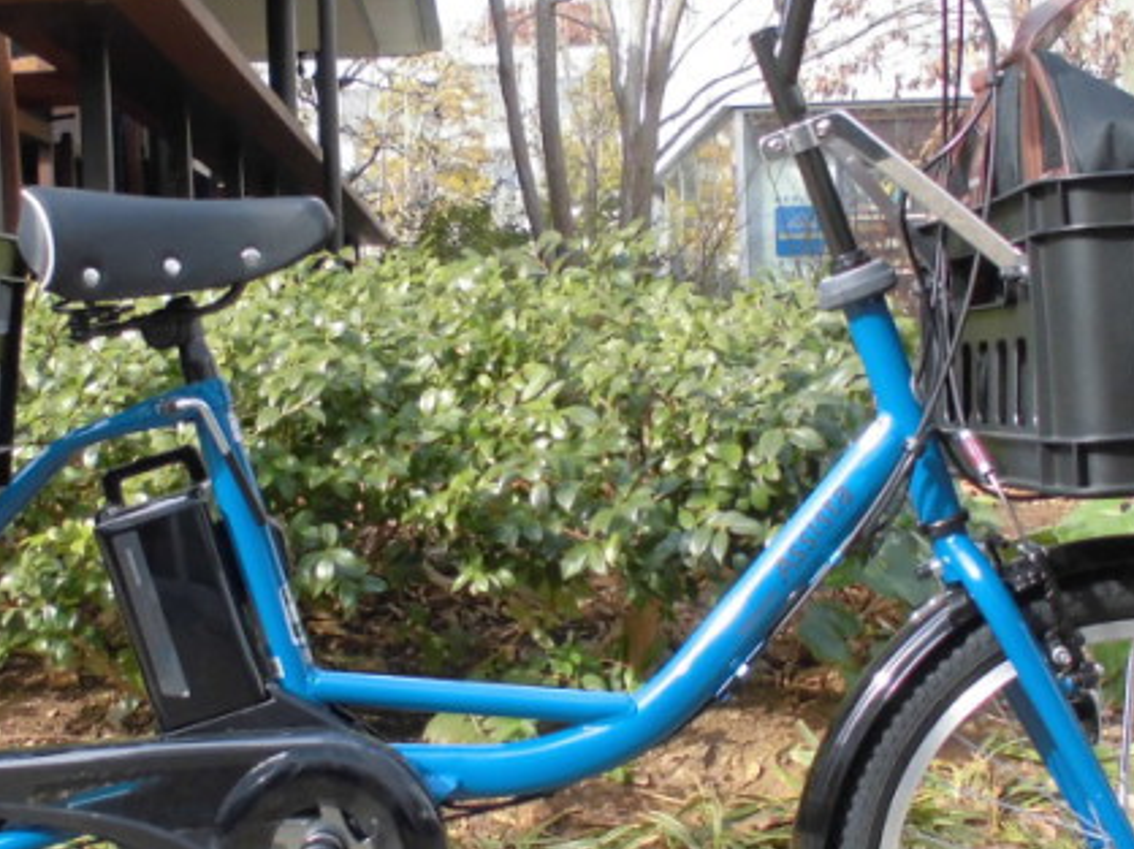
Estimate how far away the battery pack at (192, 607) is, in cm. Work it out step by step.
Opposite edges: (133, 460), (220, 719)
Actual span ≈ 22.3 cm
Span in pixels = √((220 - 133)² + (719 - 460)²) = 273 px
Focal length ≈ 2040 px
Depth = focal length · actual span / span in pixels = 2040 · 22.3 / 273 = 166.6 cm
